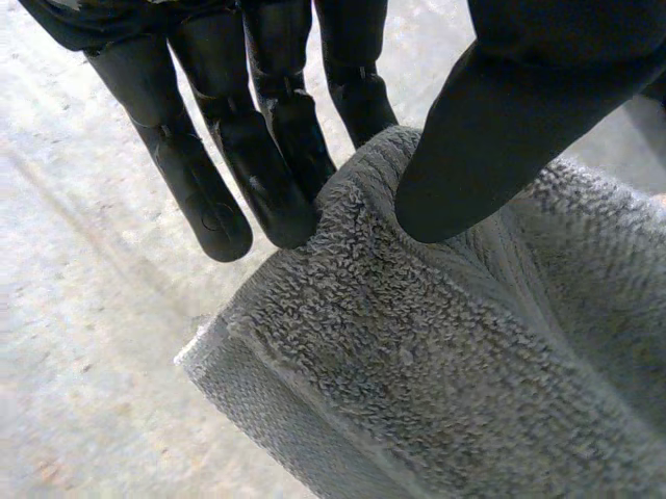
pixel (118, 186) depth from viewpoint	721 mm
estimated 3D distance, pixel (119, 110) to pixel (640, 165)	1562 mm
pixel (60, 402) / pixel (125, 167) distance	402 mm
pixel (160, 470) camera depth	605 mm
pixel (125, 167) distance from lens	736 mm
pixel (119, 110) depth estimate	759 mm
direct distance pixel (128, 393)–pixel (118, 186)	355 mm
